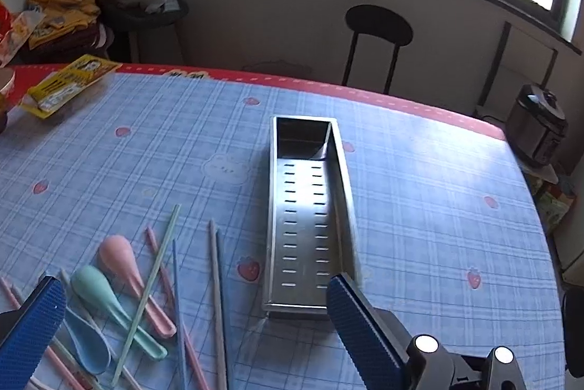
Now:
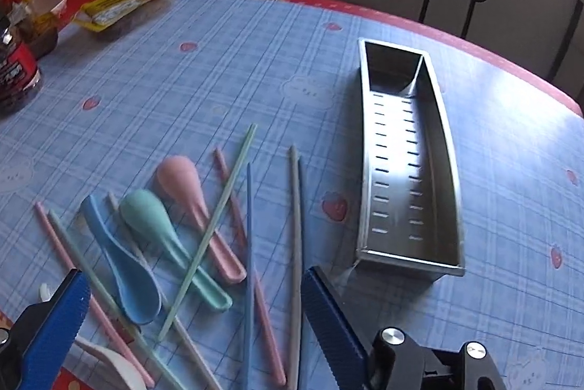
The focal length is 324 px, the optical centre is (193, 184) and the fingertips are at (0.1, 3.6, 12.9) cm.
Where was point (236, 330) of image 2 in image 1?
[173, 374]
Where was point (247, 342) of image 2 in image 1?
[183, 383]
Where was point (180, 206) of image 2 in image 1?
[119, 279]
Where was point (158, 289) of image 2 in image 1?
[107, 345]
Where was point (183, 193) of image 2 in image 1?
[121, 268]
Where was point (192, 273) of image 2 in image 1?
[133, 332]
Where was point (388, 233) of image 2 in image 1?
[296, 286]
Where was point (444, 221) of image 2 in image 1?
[348, 269]
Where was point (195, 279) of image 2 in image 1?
[136, 336]
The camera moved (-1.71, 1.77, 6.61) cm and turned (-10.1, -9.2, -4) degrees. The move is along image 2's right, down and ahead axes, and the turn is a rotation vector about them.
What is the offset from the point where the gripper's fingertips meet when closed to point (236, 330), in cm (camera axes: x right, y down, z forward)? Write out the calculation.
Same point in image 1: (173, 374)
Lens distortion: too large to triangulate
Depth: about 23.0 cm
Right of the camera: about 3.3 cm
Down from the camera: about 11.3 cm
From the fingertips = (right, down, depth) - fingertips = (3.3, 11.3, 23.0) - (0.1, 3.6, 12.9) = (3.2, 7.7, 10.1) cm
If I closed now, would that point be between the fingertips? no
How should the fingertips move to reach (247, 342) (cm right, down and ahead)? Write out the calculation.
Same point in image 1: (183, 383)
Lens distortion: too large to triangulate
Depth: about 21.4 cm
Right of the camera: about 4.0 cm
Down from the camera: about 11.6 cm
From the fingertips = (right, down, depth) - fingertips = (4.0, 11.6, 21.4) - (0.1, 3.6, 12.9) = (3.9, 8.0, 8.5) cm
If I closed now, would that point be between the fingertips? no
